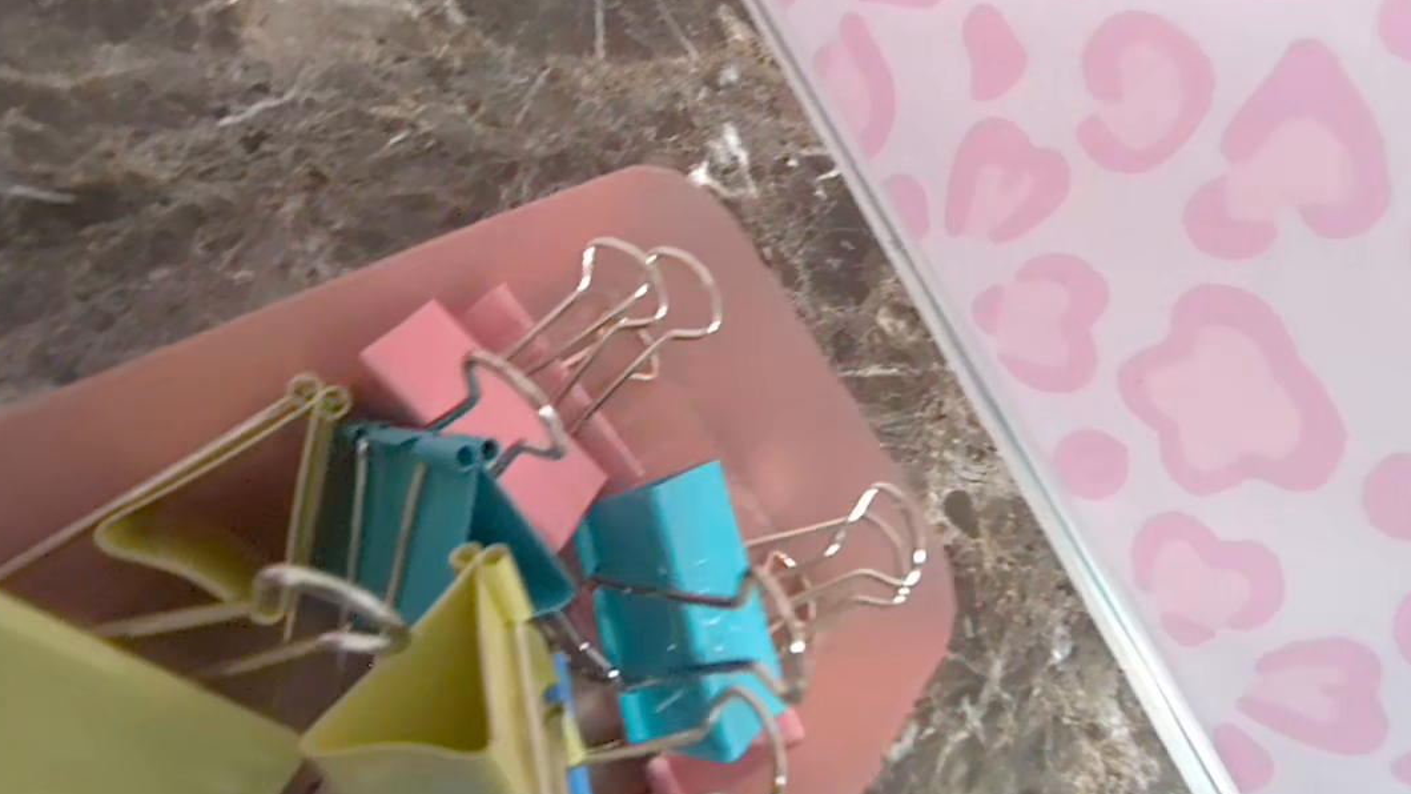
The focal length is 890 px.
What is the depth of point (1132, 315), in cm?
39.7
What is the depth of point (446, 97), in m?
0.24
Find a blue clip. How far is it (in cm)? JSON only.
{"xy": [704, 614], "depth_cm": 17.4}
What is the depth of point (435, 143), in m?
0.23
